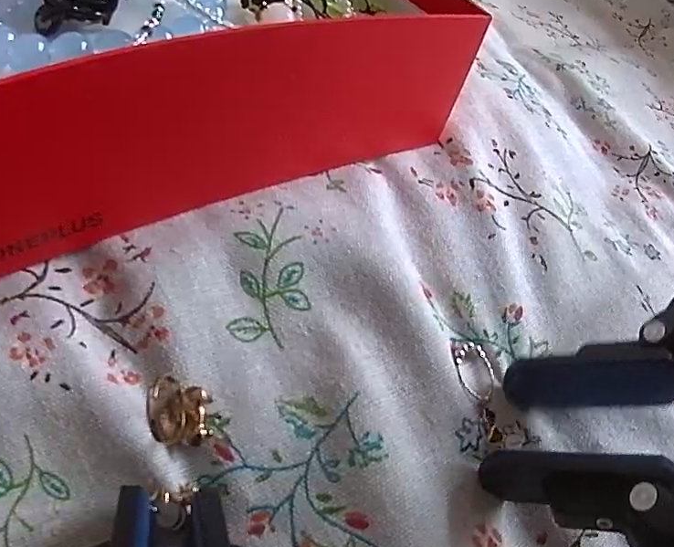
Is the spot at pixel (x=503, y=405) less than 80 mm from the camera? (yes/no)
No.
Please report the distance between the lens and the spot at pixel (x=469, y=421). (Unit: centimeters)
14.8 cm.
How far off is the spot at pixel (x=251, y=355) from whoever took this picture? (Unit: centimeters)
13.7 cm.
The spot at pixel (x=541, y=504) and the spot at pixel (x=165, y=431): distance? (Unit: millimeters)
96 mm.
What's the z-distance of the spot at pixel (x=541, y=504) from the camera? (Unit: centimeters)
12.8 cm.
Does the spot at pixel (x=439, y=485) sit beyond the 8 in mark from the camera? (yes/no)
No.
